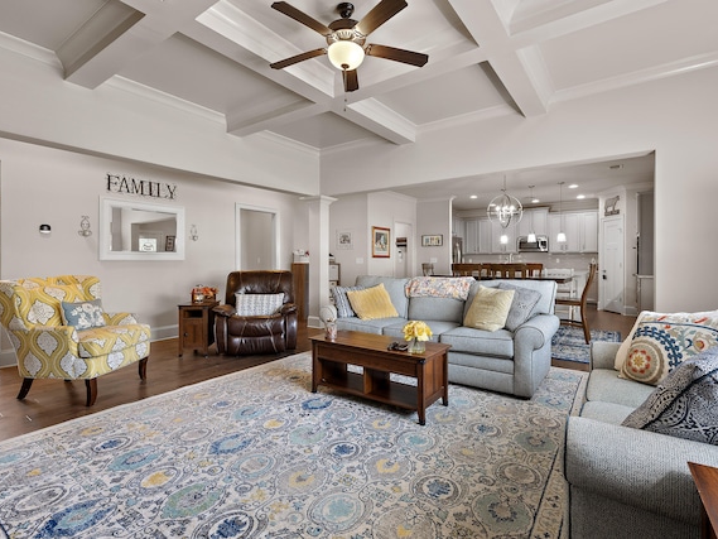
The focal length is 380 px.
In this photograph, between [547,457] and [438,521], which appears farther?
[547,457]

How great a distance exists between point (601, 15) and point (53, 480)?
14.0 feet

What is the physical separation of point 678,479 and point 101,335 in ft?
11.5

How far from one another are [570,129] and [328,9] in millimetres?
2809

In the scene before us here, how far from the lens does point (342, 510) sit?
1.70m

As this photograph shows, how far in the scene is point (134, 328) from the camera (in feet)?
10.6

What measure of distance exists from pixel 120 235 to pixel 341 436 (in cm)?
427

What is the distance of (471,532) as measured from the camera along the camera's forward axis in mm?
1562

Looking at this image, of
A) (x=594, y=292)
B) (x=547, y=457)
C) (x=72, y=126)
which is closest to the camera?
(x=547, y=457)

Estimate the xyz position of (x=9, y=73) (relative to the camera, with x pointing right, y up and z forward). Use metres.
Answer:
(-2.86, 1.60, 3.04)

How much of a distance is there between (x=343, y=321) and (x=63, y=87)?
3.40 metres

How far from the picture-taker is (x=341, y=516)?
1.66 meters

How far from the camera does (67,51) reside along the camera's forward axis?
3.10 m

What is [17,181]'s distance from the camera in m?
4.12

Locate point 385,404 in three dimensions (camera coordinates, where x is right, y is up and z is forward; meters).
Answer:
(0.20, -1.03, 2.87)

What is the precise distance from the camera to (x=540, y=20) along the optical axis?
2605 millimetres

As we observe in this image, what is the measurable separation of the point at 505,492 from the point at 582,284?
26.6 feet

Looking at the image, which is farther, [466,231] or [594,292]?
[466,231]

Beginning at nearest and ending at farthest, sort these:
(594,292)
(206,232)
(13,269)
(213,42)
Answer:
1. (213,42)
2. (13,269)
3. (206,232)
4. (594,292)

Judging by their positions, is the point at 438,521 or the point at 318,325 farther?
the point at 318,325

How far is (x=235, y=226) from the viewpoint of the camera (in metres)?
6.37

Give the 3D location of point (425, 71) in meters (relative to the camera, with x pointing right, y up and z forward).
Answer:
(0.57, 1.70, 3.24)

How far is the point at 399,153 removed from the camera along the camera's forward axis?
5.25 meters
